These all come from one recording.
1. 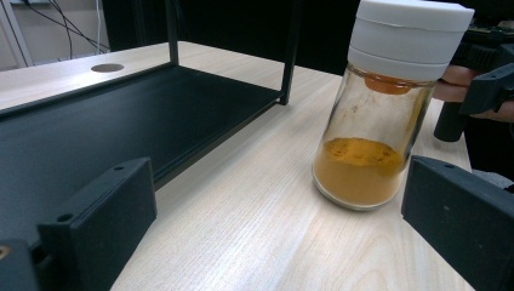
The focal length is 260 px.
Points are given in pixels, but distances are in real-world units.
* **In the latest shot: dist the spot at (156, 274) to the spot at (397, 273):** 6 inches
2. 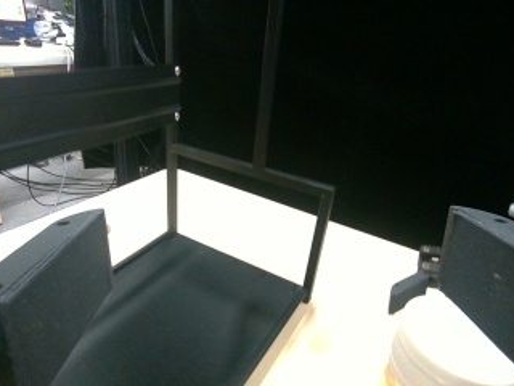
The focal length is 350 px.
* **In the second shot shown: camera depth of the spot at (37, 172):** 79 inches
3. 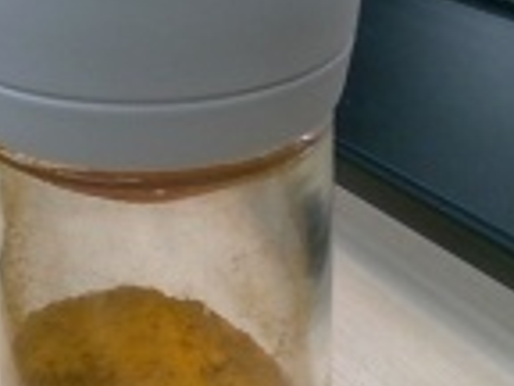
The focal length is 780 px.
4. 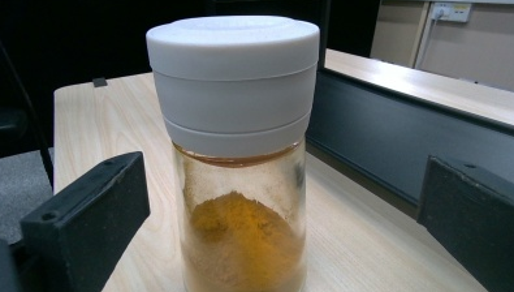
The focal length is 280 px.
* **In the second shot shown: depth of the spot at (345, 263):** 18 inches
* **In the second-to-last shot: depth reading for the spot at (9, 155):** 4 inches
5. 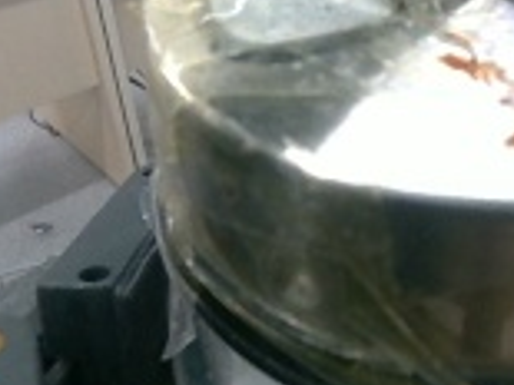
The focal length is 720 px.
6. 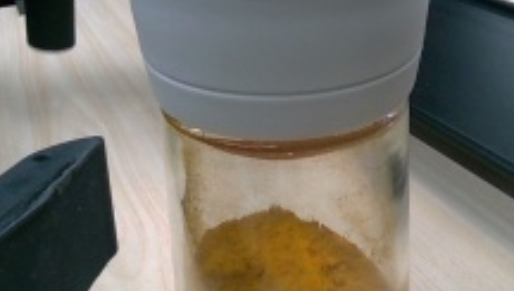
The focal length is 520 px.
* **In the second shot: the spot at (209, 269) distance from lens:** 15 inches
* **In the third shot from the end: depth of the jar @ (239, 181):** 4 inches
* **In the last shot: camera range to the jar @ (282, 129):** 4 inches
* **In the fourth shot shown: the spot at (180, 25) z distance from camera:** 4 inches
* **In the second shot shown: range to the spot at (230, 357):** 12 inches
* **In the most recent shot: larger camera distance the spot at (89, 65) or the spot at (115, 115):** the spot at (89, 65)
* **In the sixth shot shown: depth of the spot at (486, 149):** 10 inches
